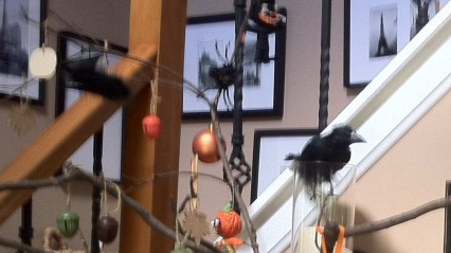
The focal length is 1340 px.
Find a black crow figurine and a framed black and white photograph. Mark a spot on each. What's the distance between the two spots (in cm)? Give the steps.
Black crow figurine: at (324, 157), depth ~ 243.0 cm
Framed black and white photograph: at (0, 28), depth ~ 425.4 cm
Difference across the image ~ 120.0 cm
Depth difference = 425.4 - 243.0 = 182.4 cm
Distance = sqrt(difference across the image**2 + depth difference**2) = sqrt(120.0**2 + 182.4**2) = 218.3 cm
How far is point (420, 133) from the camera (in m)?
2.585
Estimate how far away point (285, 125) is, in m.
4.723
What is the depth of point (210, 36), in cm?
487.2
